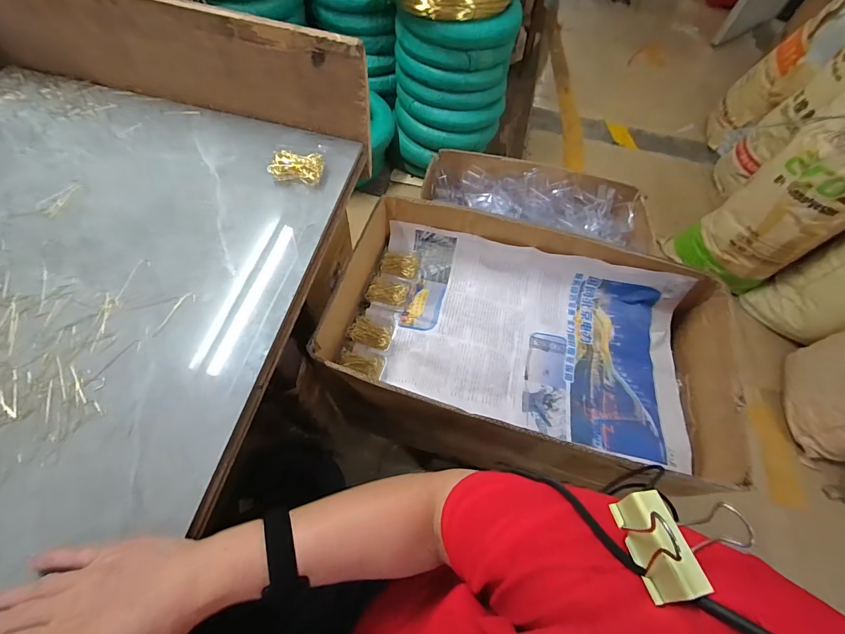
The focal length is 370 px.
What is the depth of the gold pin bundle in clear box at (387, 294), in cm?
65.5
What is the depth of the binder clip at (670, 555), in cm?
16.2
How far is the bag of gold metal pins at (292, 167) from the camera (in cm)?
53.8
